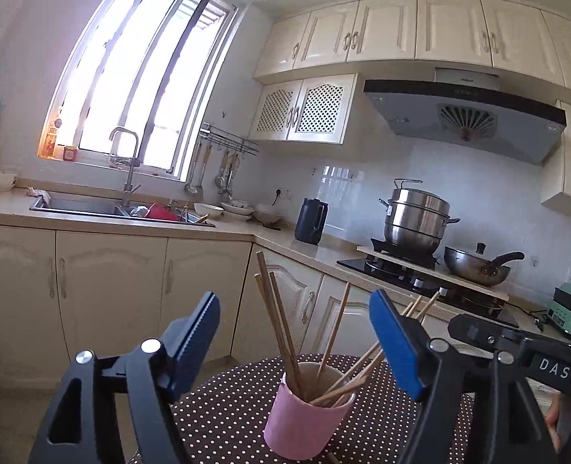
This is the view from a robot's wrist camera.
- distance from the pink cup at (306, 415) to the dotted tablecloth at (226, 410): 13.7 centimetres
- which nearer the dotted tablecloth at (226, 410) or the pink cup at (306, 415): The pink cup
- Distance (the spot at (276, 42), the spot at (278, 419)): 192.6 centimetres
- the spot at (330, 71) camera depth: 120.2 centimetres
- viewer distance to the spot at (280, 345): 24.0 centimetres
